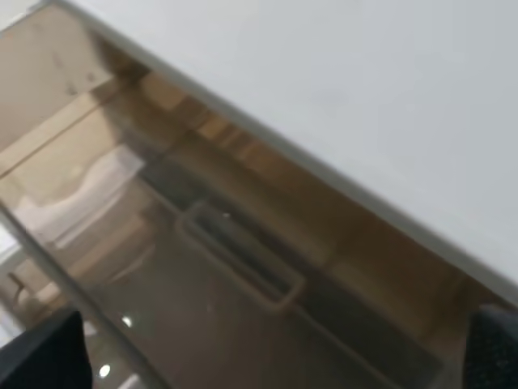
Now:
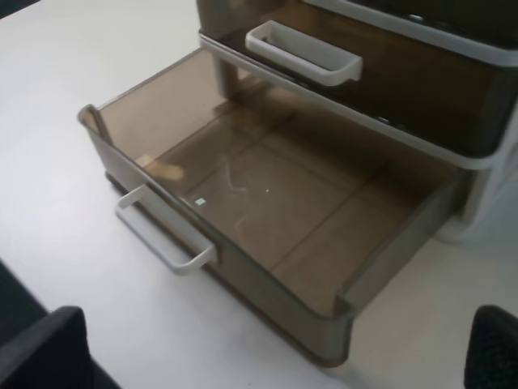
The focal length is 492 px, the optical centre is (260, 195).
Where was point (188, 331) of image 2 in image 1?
out of view
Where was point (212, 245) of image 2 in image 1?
out of view
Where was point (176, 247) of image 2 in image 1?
out of view
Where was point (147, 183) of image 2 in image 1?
hidden
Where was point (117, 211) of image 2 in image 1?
out of view
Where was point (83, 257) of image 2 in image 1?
out of view
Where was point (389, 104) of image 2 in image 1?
[334, 315]
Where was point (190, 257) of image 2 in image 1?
out of view
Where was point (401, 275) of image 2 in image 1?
out of view
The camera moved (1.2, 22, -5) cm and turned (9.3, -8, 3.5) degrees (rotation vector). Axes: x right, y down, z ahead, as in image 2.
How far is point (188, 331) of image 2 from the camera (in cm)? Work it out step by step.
Match in image 1: out of view, so can't triangulate
Estimated depth ≈ 40.6 cm
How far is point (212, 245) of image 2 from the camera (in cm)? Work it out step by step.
Match in image 1: out of view, so can't triangulate
Estimated depth ≈ 38.3 cm
